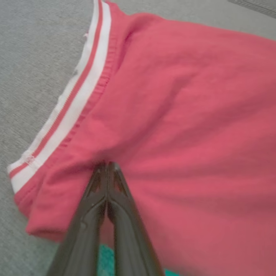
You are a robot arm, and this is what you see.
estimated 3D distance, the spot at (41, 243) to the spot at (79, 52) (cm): 15.0
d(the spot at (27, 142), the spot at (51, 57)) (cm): 8.3
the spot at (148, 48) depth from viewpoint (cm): 12.8
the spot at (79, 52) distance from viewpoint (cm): 16.3
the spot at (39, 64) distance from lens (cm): 15.0
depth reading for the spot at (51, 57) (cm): 15.6
